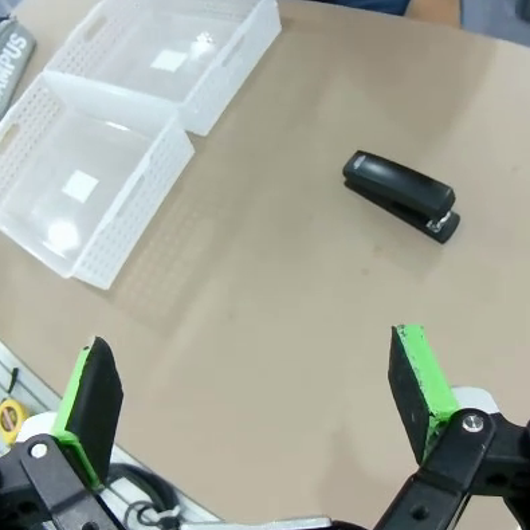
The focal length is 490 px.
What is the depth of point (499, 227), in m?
0.438
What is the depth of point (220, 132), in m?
0.565
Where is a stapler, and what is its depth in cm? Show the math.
Pixel: (401, 197)
Edge pixels: (350, 158), (457, 222)
Size in the image = √((457 − 350)² + (222 − 158)²) = 125 px
Real size ≈ 11.8 cm
Distance from the camera = focal length × real size / size in the image = 490 × 11.8 / 125 = 46.3 cm
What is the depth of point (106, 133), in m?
0.608
